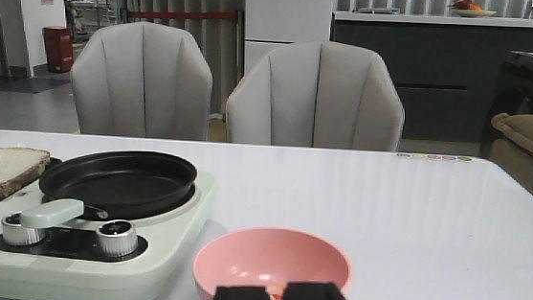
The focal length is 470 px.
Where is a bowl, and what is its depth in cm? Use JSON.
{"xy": [264, 257], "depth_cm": 44.0}
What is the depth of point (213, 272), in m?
0.403
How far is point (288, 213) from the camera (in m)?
0.630
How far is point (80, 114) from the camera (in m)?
1.672
